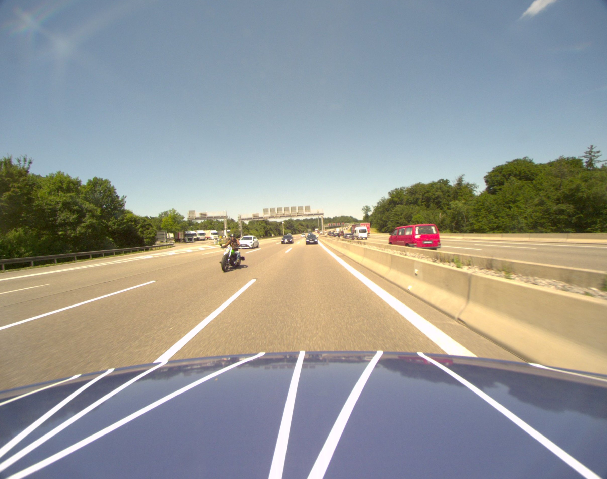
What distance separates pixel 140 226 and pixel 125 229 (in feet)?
9.95

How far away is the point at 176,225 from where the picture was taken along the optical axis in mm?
71261

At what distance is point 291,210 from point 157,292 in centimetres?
5643

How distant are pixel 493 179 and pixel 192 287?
99.8 meters

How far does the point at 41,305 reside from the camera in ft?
19.1

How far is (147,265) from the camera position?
1421cm

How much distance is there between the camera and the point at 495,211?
64.9m

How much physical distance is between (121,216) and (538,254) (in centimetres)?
4759

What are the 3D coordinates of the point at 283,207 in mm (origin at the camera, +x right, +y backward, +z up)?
(-5668, -62663, 8750)

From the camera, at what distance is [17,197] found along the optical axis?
65.6 feet

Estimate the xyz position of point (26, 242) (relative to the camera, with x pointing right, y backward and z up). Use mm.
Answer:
(-26007, -21368, -273)

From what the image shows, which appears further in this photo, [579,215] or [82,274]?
[579,215]

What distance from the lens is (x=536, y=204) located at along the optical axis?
66326mm

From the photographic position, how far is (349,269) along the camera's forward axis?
34.0 feet

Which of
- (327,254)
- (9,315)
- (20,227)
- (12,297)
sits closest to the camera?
(9,315)

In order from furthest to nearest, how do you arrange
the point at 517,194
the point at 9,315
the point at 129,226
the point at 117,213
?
1. the point at 517,194
2. the point at 129,226
3. the point at 117,213
4. the point at 9,315

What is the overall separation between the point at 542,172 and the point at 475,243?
3611 inches

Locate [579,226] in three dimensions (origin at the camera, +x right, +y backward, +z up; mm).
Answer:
(63005, -52661, 2900)

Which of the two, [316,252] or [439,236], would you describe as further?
[316,252]

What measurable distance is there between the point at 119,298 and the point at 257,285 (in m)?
3.81

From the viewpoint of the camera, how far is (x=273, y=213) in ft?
203

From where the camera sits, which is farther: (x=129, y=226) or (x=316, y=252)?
(x=129, y=226)

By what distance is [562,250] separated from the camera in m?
15.0
